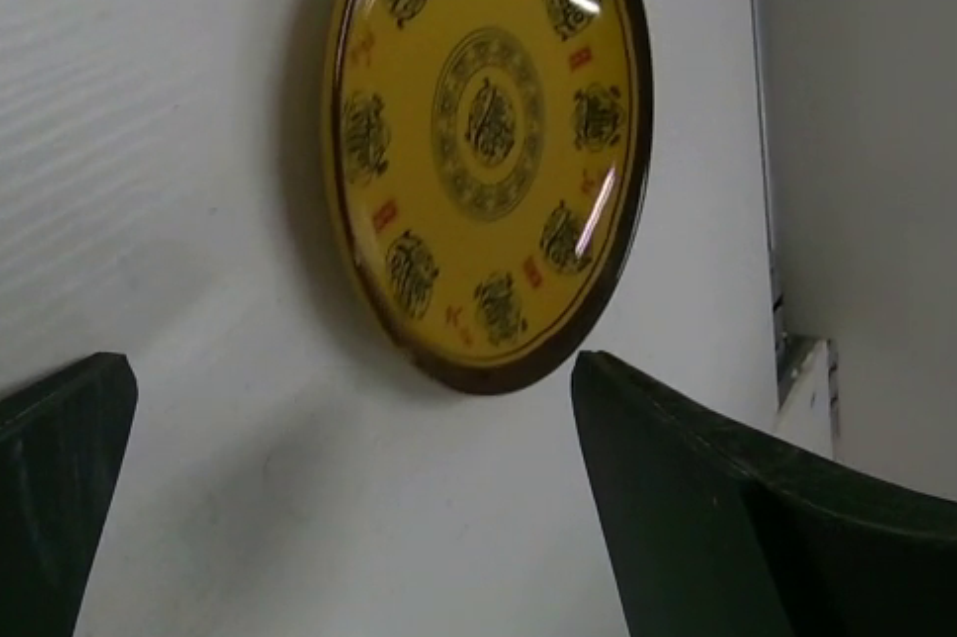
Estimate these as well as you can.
My fingers vs the orange plate near 485,143: how far apart, left to right? Use centimeters. No need to be exact.
right by 4 centimetres
fingertips to the orange plate near 485,143, forward component along the tool axis only? Use centimeters. No need to be exact.
9 centimetres
